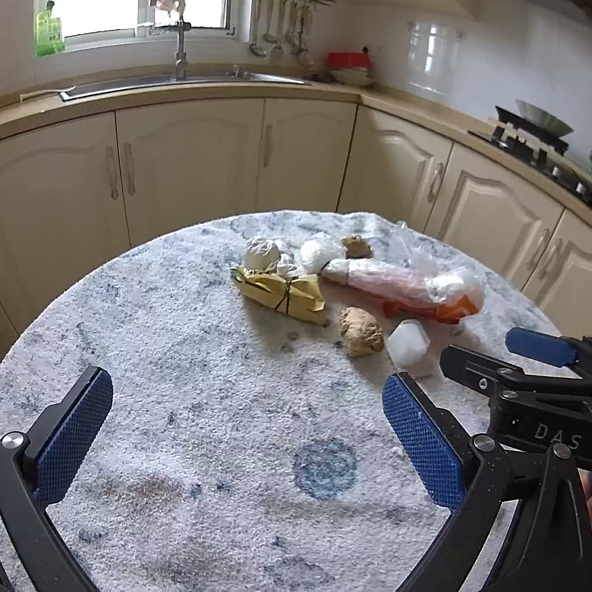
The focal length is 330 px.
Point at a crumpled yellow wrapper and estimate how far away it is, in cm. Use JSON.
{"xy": [281, 294], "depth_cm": 24.0}
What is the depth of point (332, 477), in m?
0.158
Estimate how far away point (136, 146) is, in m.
0.725
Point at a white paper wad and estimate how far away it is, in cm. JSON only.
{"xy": [263, 253], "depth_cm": 25.9}
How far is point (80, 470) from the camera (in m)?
0.147
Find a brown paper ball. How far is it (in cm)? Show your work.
Location: (360, 331)
Endpoints: (357, 307), (365, 355)
Size in pixels = √((365 - 357)² + (355 - 307)²) = 49 px
Actual size ≈ 3.4 cm
Depth = focal length × actual size / size in pixels = 330 × 3.4 / 49 = 22.9 cm
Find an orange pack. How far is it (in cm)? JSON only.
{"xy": [411, 288], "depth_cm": 23.6}
